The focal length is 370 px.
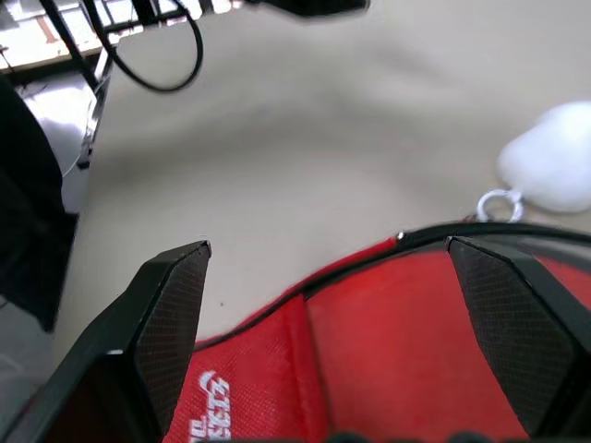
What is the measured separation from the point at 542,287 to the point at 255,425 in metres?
0.108

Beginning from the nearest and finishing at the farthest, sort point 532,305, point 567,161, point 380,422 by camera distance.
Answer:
point 532,305 → point 380,422 → point 567,161

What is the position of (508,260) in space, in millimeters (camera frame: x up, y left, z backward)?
(-8, -46, -77)

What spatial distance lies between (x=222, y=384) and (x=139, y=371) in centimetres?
9.4

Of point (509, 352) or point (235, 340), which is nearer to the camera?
point (509, 352)

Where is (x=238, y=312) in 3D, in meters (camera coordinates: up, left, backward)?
(-0.046, 0.026, -0.184)

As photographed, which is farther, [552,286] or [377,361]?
[377,361]

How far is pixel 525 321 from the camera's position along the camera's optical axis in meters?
0.069

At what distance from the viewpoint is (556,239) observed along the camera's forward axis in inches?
6.99

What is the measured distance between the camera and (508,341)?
0.074 m

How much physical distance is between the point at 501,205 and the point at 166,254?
18.9cm

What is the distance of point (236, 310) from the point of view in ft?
0.606

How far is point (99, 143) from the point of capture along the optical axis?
311 mm

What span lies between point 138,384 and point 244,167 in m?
0.207

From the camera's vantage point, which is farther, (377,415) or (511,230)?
(511,230)

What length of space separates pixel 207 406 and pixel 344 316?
67 mm

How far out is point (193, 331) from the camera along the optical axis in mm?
87

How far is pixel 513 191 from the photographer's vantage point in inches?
8.01

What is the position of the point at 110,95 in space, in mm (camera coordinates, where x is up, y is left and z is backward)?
(126, 180, -362)

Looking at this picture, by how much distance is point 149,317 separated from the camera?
0.064 meters

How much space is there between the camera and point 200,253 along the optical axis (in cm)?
9.6

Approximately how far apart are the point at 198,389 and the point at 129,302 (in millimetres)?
94

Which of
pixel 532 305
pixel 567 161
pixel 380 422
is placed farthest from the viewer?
pixel 567 161
